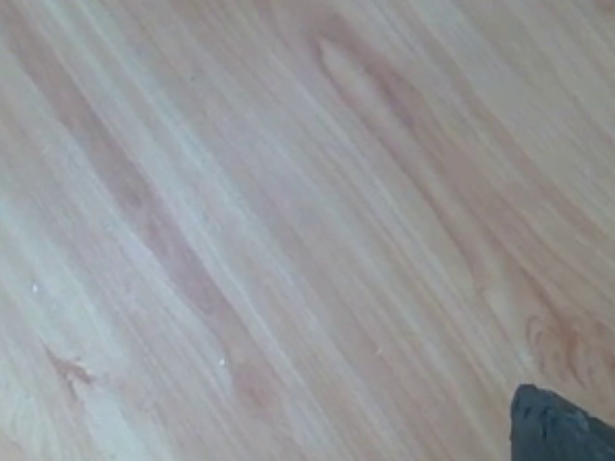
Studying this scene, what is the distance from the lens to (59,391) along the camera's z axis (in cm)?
34.7

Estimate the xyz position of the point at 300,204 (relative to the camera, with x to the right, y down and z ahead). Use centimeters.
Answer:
(-0.3, -0.9, 32.8)

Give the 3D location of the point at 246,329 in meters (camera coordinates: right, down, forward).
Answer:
(-0.023, 0.037, 0.331)

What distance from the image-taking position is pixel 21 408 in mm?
350

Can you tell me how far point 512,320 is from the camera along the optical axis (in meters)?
0.310

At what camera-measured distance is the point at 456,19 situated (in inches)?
12.55

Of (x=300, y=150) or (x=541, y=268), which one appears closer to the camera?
(x=541, y=268)

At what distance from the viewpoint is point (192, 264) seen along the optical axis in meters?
0.336

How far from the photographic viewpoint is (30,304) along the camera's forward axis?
13.81 inches

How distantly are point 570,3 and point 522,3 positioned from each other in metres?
0.016

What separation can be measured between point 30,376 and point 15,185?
0.252 ft

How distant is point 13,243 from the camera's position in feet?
1.158

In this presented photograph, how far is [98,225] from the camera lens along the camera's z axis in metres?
0.345

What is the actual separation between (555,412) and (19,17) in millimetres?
296

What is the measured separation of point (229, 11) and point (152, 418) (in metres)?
0.156

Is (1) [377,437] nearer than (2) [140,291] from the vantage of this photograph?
Yes

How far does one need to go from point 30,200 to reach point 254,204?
0.305 feet

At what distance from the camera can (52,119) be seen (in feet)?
1.152

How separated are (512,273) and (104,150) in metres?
0.160

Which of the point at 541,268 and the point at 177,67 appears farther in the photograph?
the point at 177,67

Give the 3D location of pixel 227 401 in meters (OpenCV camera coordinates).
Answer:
(-0.030, 0.065, 0.331)
